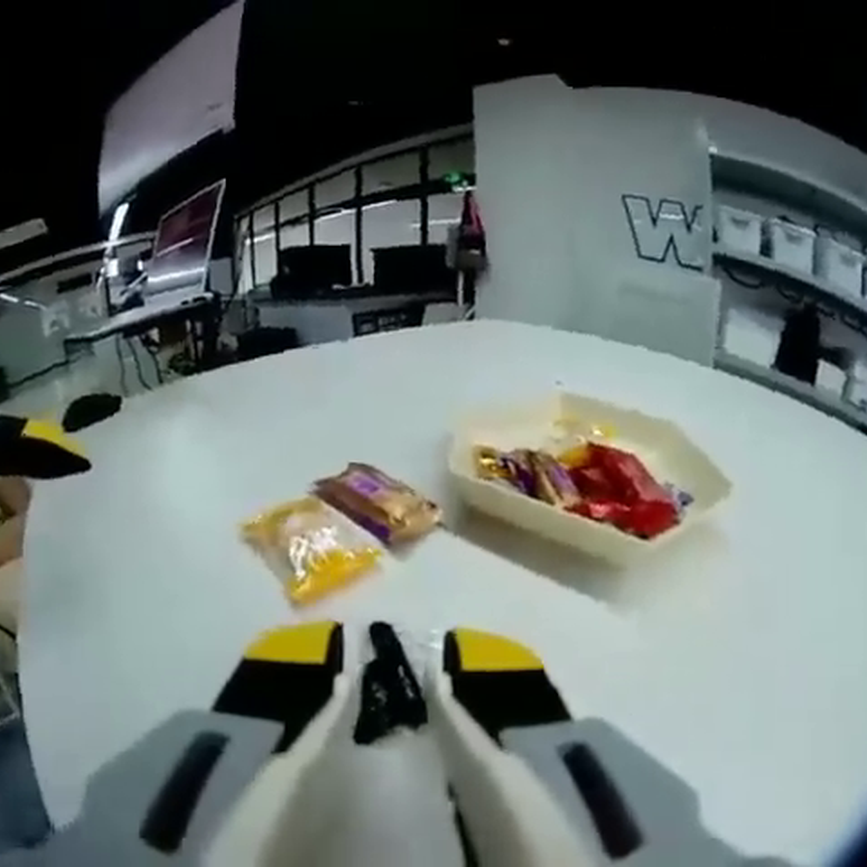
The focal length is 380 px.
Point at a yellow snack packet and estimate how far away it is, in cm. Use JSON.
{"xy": [311, 550], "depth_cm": 18.3}
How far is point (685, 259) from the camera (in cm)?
156.3
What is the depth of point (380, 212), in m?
3.444
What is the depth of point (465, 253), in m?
2.276
